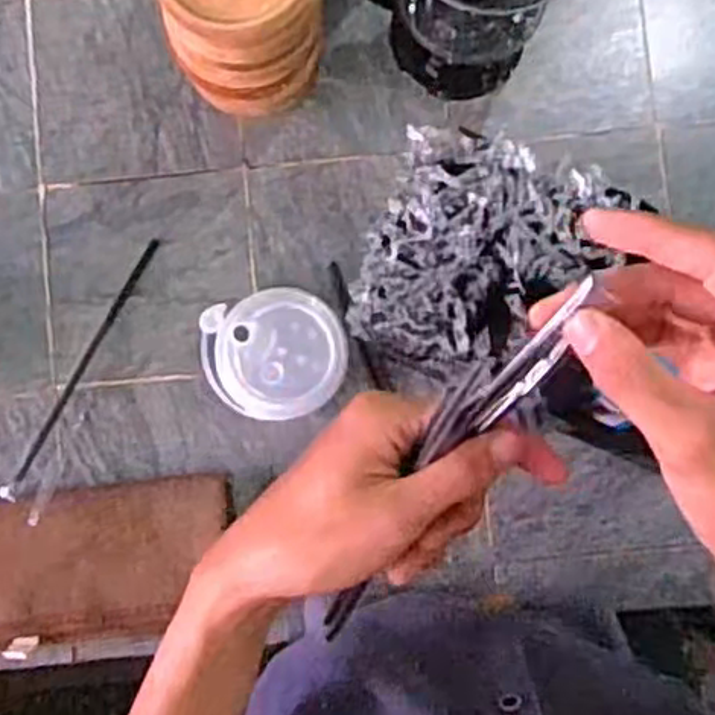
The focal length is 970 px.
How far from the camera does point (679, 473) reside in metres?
0.349

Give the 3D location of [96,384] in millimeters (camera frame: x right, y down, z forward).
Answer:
(-188, 19, 694)

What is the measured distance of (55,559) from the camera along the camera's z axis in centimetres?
66.1

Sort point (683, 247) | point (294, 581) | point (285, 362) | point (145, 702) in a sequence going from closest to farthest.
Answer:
point (683, 247), point (294, 581), point (145, 702), point (285, 362)

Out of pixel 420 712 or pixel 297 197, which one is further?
pixel 297 197

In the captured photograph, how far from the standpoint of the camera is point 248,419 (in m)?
0.675

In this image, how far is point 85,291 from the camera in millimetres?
703

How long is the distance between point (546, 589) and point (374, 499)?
1.054ft

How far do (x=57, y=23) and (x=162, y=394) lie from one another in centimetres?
29.2

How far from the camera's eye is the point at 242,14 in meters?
0.569

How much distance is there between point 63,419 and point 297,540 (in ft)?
1.139

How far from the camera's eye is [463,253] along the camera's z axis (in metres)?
0.480

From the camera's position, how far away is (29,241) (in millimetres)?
713

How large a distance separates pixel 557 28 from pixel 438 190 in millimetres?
311

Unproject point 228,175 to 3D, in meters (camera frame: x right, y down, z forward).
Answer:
(-0.094, -0.132, 0.710)

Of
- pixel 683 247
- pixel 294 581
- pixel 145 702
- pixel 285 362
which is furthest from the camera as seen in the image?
pixel 285 362

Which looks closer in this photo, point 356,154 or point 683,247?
point 683,247

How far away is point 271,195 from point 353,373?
0.145 meters

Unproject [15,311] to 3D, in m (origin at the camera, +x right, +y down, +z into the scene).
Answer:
(-0.248, -0.034, 0.704)

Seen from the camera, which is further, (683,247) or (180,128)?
(180,128)

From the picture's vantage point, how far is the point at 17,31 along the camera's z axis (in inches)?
28.97

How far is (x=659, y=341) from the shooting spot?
1.372ft

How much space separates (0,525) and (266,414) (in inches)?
7.88
